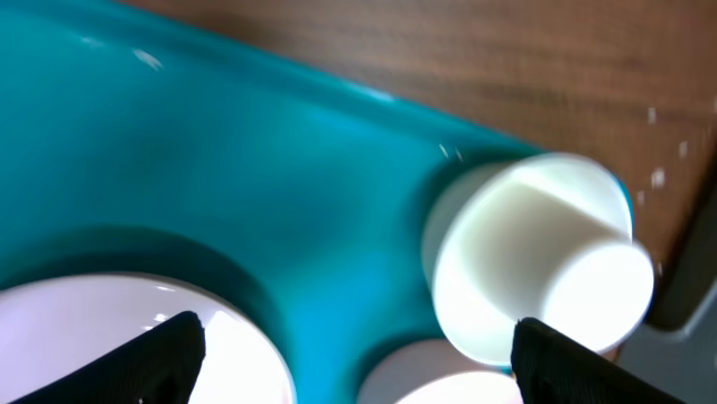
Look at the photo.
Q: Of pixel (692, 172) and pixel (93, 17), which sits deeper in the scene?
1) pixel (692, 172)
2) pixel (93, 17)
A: 1
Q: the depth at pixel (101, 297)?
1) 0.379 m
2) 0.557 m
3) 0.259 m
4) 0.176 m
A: 4
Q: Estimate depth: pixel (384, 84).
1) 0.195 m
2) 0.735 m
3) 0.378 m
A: 1
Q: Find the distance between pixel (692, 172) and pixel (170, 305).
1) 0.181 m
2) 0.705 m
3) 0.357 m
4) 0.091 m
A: 3
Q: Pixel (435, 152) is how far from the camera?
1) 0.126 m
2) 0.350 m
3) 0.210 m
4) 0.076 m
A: 3
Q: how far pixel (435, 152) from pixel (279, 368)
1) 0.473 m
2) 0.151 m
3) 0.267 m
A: 2
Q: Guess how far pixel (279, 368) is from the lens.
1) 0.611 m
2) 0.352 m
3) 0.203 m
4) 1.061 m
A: 3
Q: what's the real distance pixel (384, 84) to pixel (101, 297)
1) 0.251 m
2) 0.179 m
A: 2
